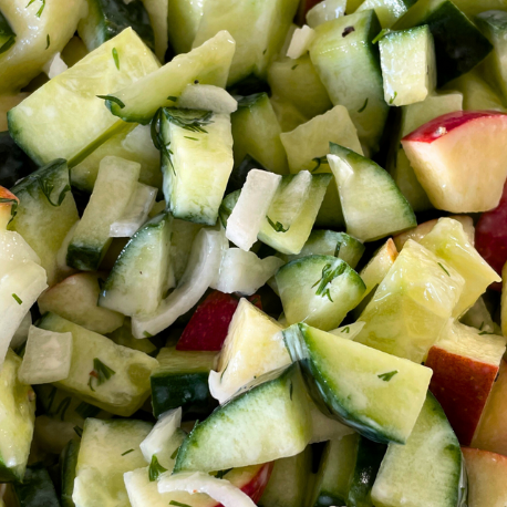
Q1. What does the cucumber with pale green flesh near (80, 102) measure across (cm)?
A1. It measures about 1.4 centimeters.

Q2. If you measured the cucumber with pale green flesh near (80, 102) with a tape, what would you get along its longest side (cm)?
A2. Roughly 2.9 centimeters.

